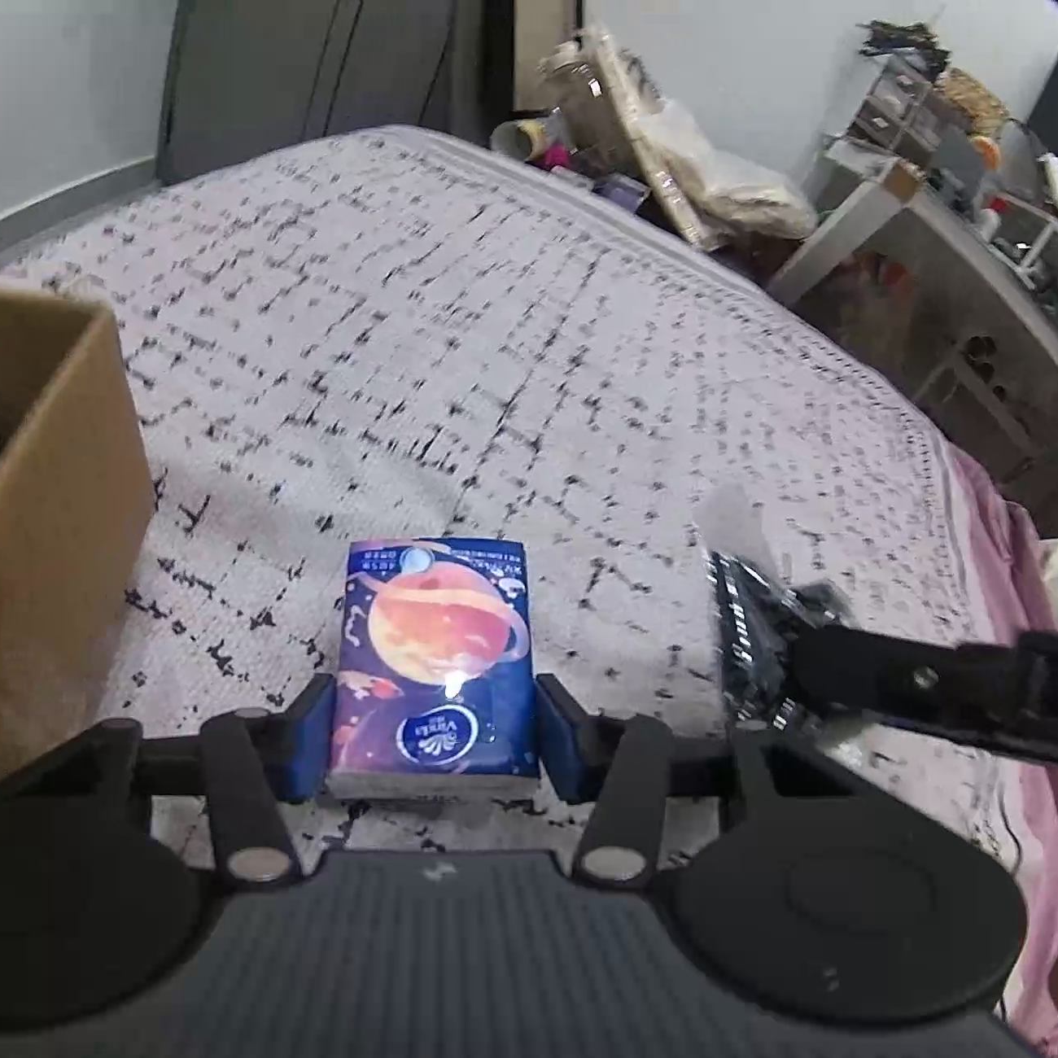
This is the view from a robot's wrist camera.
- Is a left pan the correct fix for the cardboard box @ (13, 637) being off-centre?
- Yes
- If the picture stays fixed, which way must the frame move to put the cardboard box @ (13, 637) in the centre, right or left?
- Left
